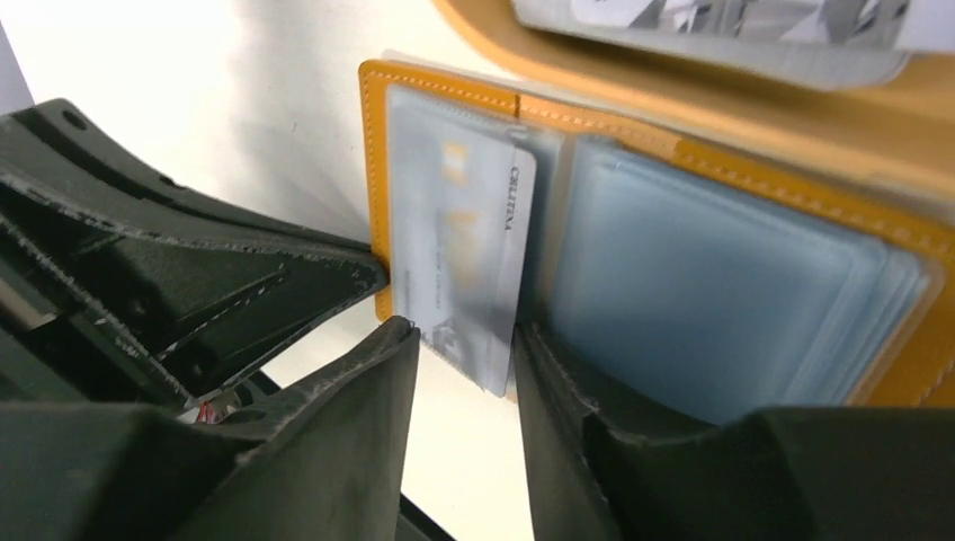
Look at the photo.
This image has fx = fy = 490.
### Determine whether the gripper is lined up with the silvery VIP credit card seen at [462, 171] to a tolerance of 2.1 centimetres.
no

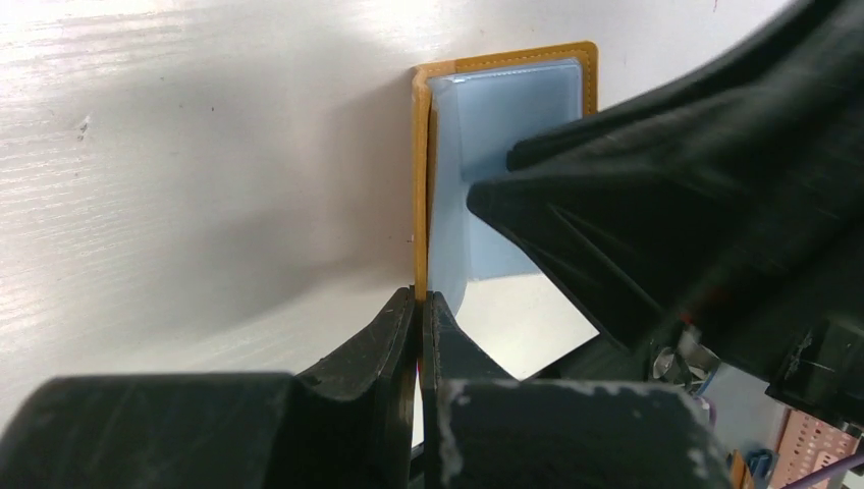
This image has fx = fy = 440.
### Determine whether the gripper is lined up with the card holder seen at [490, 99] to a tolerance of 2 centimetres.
no

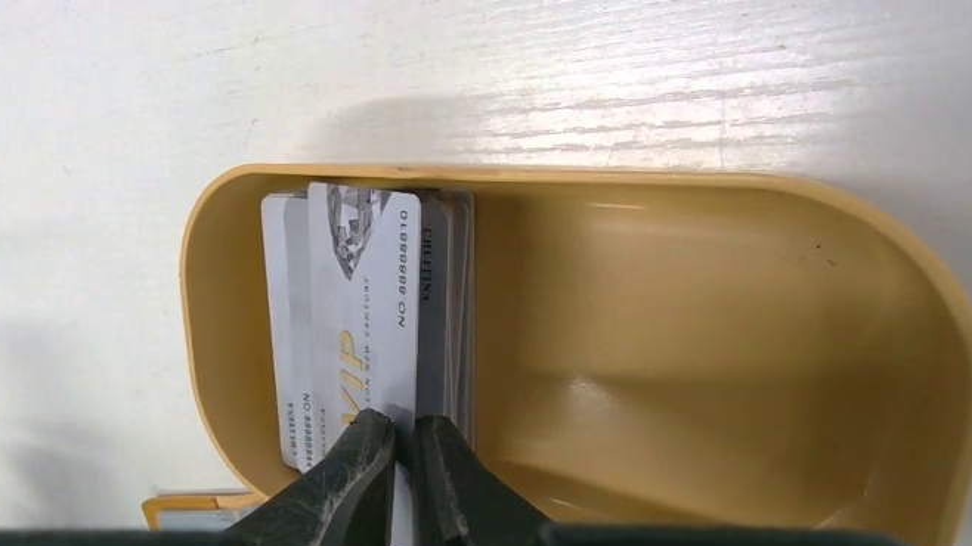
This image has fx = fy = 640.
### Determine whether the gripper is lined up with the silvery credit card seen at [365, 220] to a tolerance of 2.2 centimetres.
no

